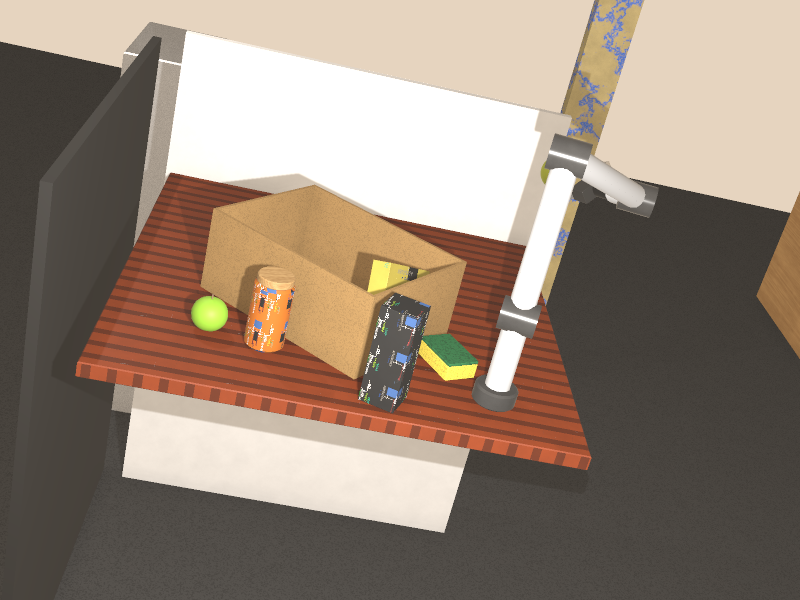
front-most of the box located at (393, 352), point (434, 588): The box located at (393, 352).
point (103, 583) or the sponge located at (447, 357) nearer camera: The sponge located at (447, 357).
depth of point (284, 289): 2.0 meters.
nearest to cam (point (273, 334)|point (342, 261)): Point (273, 334).
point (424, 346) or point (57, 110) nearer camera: Point (424, 346).
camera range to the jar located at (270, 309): 2.0 meters.
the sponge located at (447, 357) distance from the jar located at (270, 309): 0.4 meters.
